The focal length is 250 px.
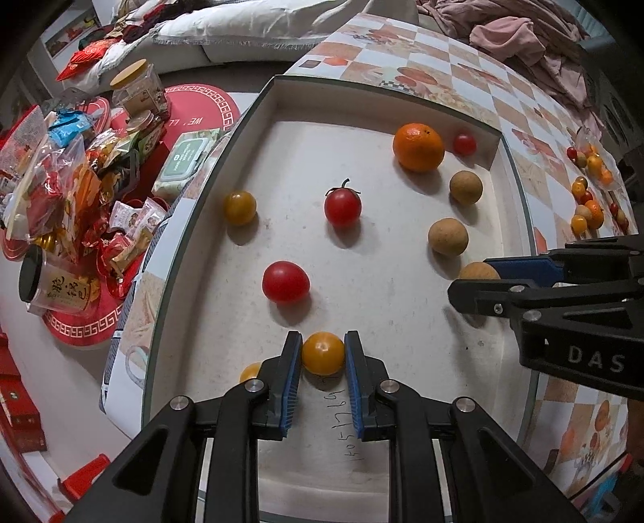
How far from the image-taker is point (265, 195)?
0.514 ft

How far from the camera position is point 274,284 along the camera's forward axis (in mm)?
119

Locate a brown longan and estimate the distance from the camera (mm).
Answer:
(478, 271), 122 mm

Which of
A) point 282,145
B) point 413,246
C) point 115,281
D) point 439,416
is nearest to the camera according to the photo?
point 439,416

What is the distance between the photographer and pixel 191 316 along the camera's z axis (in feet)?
0.423

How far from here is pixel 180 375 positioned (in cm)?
11.9

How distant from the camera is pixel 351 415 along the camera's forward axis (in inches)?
4.65

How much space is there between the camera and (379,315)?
0.441 ft

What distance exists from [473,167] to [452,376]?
0.175 m

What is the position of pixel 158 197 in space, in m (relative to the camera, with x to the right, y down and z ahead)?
(-0.265, -0.123, 0.319)

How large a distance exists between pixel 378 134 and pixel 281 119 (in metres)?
0.084

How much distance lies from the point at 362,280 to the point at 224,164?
11.0 centimetres

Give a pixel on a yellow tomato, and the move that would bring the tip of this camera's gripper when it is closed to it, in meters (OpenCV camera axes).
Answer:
(323,353), offset (0.000, 0.002, -0.020)

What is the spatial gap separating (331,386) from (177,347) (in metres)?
0.088

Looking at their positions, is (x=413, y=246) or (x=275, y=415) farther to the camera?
(x=413, y=246)

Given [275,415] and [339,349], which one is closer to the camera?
[275,415]

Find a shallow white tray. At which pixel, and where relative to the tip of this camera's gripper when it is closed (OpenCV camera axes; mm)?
(278, 100), offset (-40, -188, 46)

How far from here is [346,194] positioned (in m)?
0.133

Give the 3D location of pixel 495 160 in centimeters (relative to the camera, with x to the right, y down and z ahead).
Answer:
(15.5, -10.3, 16.7)

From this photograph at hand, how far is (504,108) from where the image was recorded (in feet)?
0.723
